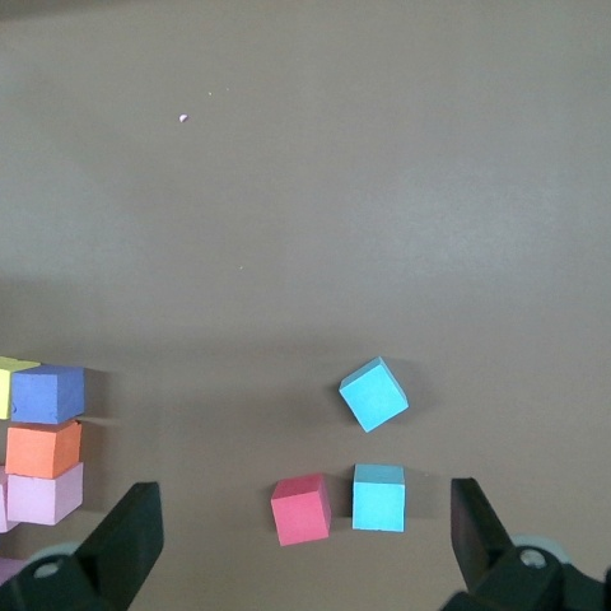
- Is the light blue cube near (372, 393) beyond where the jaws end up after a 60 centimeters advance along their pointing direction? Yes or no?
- No.
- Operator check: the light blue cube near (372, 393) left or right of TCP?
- My answer: right.
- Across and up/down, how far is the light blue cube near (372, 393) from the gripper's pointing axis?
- It's 5.2 centimeters right and 8.8 centimeters down.
